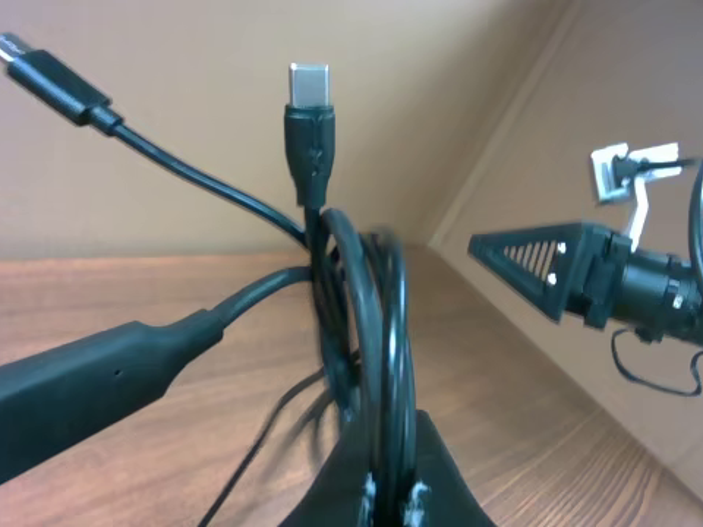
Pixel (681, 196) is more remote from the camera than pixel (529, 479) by 123 mm.
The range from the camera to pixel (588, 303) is 298 mm.
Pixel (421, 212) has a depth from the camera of 1047 mm.
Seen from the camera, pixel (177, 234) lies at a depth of 723 mm.
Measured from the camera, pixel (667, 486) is 738 mm away.
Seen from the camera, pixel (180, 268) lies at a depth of 706 mm.
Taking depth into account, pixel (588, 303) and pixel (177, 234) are 594 mm apart.
